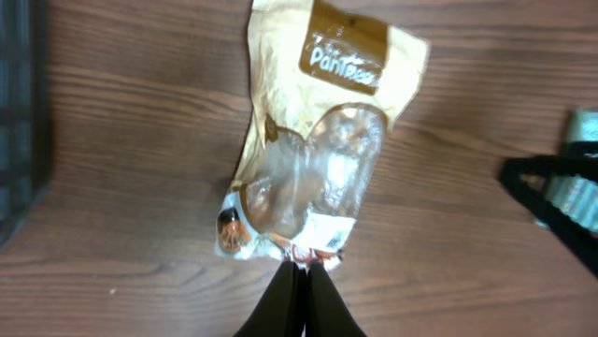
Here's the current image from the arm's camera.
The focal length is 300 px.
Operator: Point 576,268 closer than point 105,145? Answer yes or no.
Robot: No
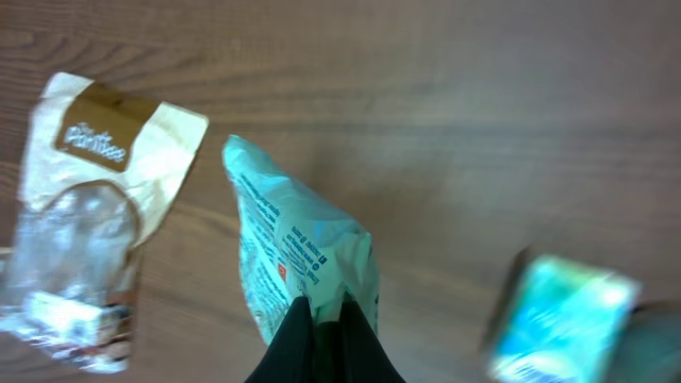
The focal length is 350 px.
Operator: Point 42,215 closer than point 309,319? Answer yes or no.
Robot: No
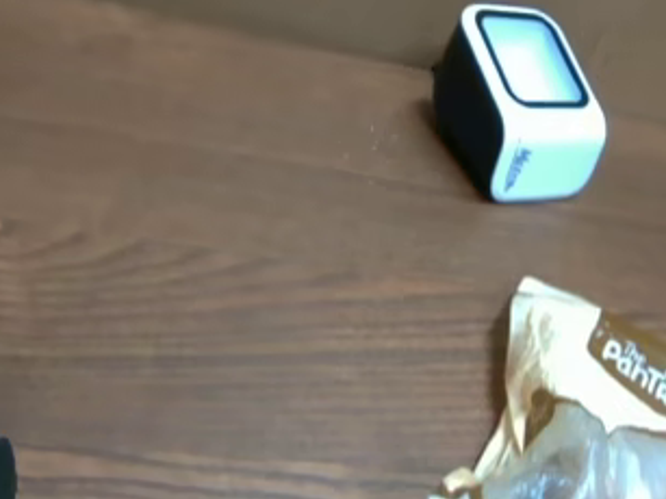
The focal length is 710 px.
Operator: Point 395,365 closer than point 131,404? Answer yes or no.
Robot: No
